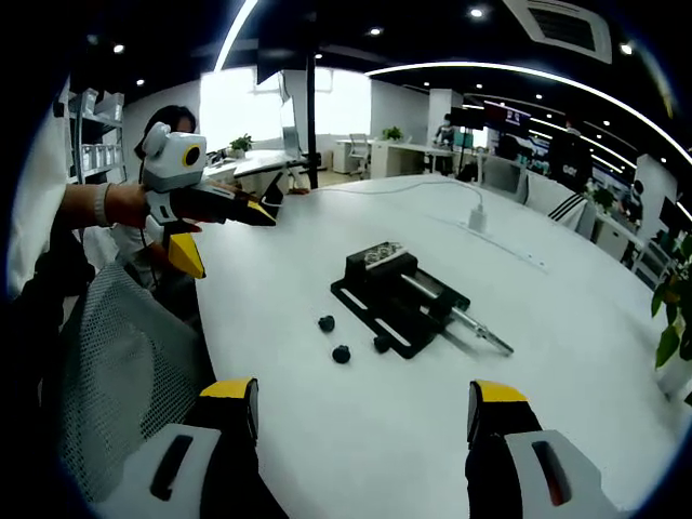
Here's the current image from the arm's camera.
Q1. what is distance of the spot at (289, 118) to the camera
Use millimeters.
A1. 748 mm

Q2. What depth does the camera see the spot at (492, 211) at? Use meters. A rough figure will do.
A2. 0.66 m

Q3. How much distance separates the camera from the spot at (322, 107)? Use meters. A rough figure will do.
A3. 3.71 m

